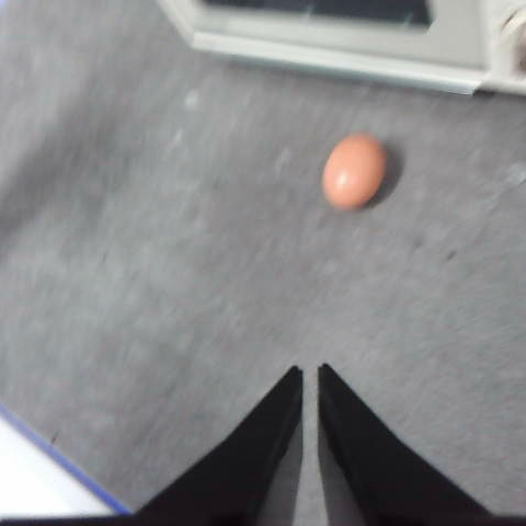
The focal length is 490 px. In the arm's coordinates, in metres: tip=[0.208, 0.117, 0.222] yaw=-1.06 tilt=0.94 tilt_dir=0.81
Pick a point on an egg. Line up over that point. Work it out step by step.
Egg: pixel (354, 170)
Where the gripper would land: (437, 474)
Gap right in the image ~ -0.029 m
Gap up in the image ~ 0.198 m
Image right, in the arm's axes = (cos(yaw), sin(yaw)) = (cos(-1.06), sin(-1.06)) = (0.489, -0.872)
Image up, in the arm's axes = (-sin(yaw), cos(yaw)) = (0.872, 0.489)
Move = gap right * image right + gap up * image up = -0.029 * (0.489, -0.872) + 0.198 * (0.872, 0.489) = (0.158, 0.122) m
New position = tip + move = (0.208, 0.117) + (0.158, 0.122) = (0.366, 0.239) m
Distance to move = sqrt(0.158**2 + 0.122**2) = 0.200 m
Lined up to begin with (within 0.02 m)? 0.200 >= 0.02, so no
